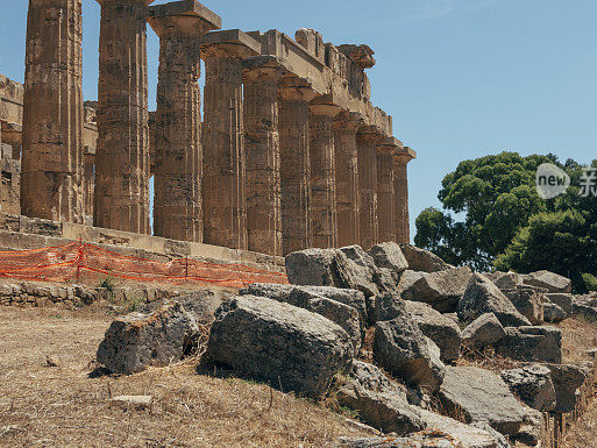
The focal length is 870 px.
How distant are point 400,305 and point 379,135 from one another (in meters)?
27.2

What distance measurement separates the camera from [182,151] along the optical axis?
74.6 ft

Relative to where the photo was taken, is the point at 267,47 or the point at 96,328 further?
the point at 267,47

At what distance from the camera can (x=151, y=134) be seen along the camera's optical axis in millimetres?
29493

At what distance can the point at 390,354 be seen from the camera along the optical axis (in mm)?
8808

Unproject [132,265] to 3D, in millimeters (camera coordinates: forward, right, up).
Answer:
(18304, -3451, -863)

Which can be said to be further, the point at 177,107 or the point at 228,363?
the point at 177,107

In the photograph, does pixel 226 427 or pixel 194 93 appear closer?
pixel 226 427

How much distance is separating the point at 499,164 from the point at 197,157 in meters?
35.4

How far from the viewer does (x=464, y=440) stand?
26.6 ft

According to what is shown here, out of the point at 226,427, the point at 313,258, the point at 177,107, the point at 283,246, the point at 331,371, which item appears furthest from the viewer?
the point at 283,246

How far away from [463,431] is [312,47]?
23.3 meters

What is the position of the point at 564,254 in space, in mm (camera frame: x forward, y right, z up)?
(41712, 12836, -1459)

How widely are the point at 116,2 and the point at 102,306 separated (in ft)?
27.8

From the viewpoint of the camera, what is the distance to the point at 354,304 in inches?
373

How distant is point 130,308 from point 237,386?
28.8 feet

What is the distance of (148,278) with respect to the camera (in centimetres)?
1829

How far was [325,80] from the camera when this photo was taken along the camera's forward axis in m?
31.1

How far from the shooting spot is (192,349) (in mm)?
7686

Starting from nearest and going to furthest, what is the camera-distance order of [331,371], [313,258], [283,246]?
[331,371] < [313,258] < [283,246]

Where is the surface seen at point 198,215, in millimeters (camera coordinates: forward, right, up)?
(22807, -2600, 218)

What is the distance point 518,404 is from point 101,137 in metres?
13.3

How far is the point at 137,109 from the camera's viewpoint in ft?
67.4
